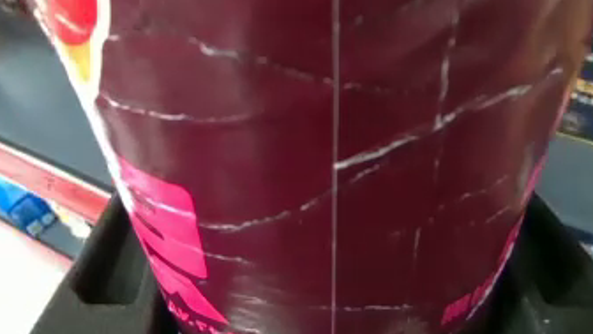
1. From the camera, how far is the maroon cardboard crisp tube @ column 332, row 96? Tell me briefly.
2.0 in.
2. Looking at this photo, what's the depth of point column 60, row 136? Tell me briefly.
The depth is 23.0 in.
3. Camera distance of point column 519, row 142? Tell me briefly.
I'd estimate 2.5 in.
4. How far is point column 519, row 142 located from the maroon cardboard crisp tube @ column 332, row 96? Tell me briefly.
I get 1.0 in.
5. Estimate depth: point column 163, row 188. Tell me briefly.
The depth is 2.5 in.
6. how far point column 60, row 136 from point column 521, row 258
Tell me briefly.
It's about 22.3 in.
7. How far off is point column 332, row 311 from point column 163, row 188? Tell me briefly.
Estimated: 1.1 in.
